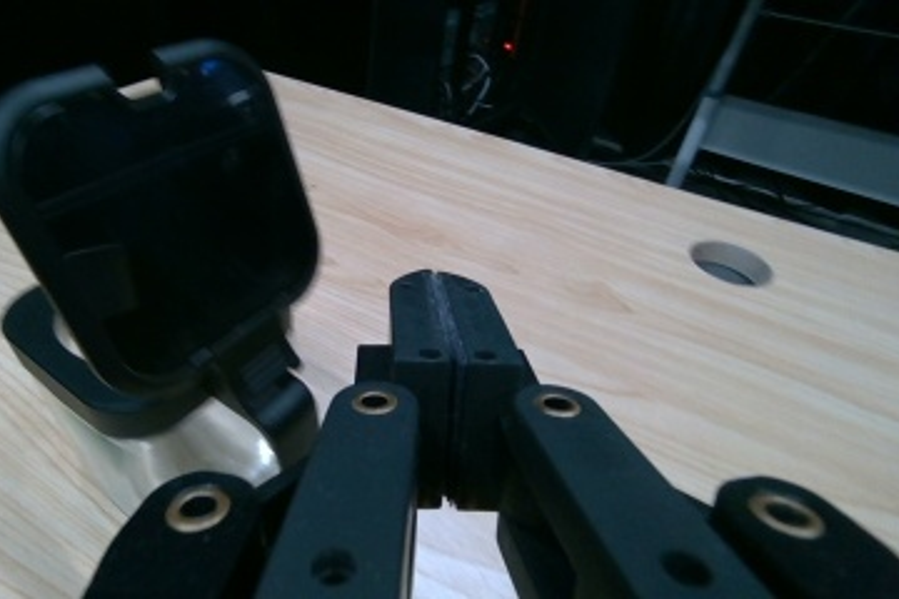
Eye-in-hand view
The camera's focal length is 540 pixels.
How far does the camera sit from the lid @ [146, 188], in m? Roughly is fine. Roughly 0.12 metres from the viewpoint.
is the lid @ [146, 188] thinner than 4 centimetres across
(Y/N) N
